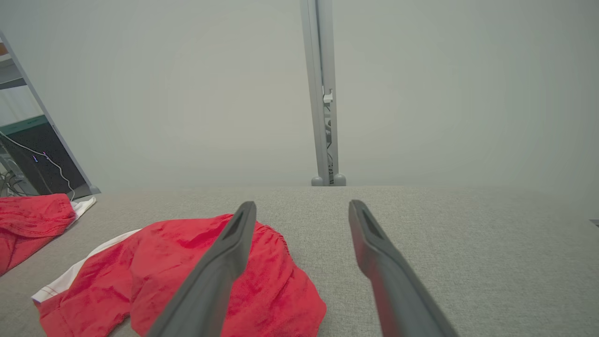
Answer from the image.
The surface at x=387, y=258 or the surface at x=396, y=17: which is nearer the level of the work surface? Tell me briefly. The surface at x=387, y=258 is lower.
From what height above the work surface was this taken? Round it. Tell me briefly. It's 8 inches up.
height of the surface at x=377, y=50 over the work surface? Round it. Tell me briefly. Its height is 9 inches.
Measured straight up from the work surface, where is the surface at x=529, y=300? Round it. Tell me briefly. Its height is 0 inches.
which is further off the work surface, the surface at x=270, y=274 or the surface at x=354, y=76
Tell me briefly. It's the surface at x=354, y=76.
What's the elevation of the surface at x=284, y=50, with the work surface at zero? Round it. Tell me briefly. Its height is 10 inches.
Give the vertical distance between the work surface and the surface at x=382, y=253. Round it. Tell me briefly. Its height is 6 inches.
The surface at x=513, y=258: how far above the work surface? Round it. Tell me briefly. Its height is 0 inches.
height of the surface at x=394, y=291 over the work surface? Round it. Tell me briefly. It's 6 inches up.
